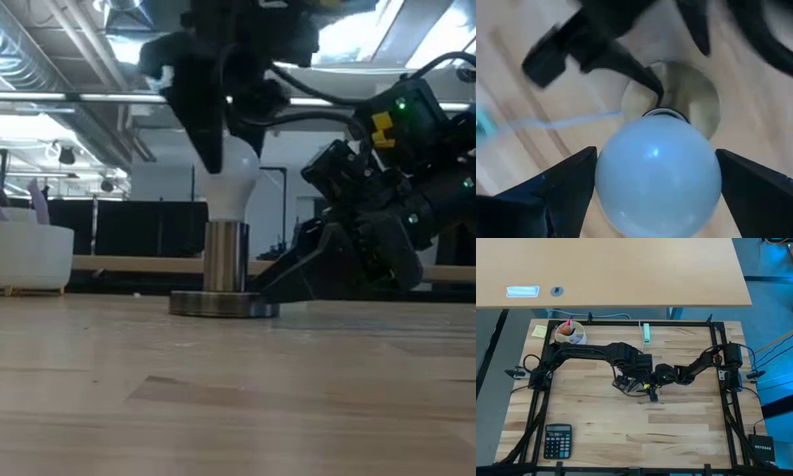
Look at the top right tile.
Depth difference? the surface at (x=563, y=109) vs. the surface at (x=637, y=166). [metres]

0.164

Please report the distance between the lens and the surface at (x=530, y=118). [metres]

0.262

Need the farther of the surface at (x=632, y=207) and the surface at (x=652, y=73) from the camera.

surface at (x=652, y=73)

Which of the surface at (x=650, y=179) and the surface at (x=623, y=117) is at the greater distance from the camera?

surface at (x=623, y=117)

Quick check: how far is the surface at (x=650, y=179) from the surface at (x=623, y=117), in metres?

0.157

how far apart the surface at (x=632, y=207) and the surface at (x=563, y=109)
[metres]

0.189

